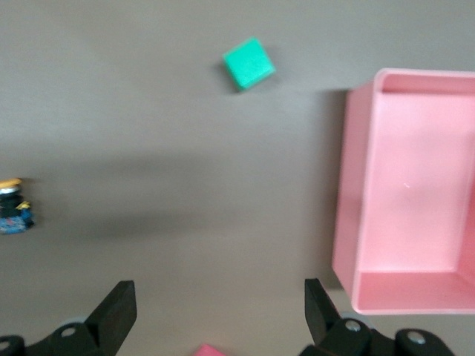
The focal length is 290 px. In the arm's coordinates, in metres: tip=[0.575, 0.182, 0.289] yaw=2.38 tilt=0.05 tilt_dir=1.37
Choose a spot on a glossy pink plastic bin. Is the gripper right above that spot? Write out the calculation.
Glossy pink plastic bin: at (404, 251)
Going straight down, the gripper lands at: (225, 187)
Error right in the picture ~ 0.303 m
Error up in the picture ~ -0.118 m
Picture right, in the arm's axes = (cos(yaw), sin(yaw)) = (cos(2.38), sin(2.38)) = (-0.724, 0.690)
Picture up, in the arm's axes = (-sin(yaw), cos(yaw)) = (-0.690, -0.724)
Move = error right * picture right + error up * picture up = 0.303 * (-0.724, 0.690) + (-0.118) * (-0.690, -0.724) = (-0.138, 0.295) m
Target = tip + move = (0.575, 0.182) + (-0.138, 0.295) = (0.437, 0.477) m
Distance to move = sqrt((-0.138)**2 + 0.295**2) = 0.326 m
Lined up (within 0.02 m)? 0.326 >= 0.02, so no
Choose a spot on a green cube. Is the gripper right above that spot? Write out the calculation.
Green cube: at (248, 63)
Going straight down, the gripper lands at: (225, 187)
Error right in the picture ~ 0.033 m
Error up in the picture ~ 0.174 m
Picture right, in the arm's axes = (cos(yaw), sin(yaw)) = (cos(2.38), sin(2.38)) = (-0.724, 0.690)
Picture up, in the arm's axes = (-sin(yaw), cos(yaw)) = (-0.690, -0.724)
Move = error right * picture right + error up * picture up = 0.033 * (-0.724, 0.690) + 0.174 * (-0.690, -0.724) = (-0.144, -0.103) m
Target = tip + move = (0.575, 0.182) + (-0.144, -0.103) = (0.431, 0.079) m
Distance to move = sqrt((-0.144)**2 + (-0.103)**2) = 0.177 m
Lined up (within 0.02 m)? 0.177 >= 0.02, so no
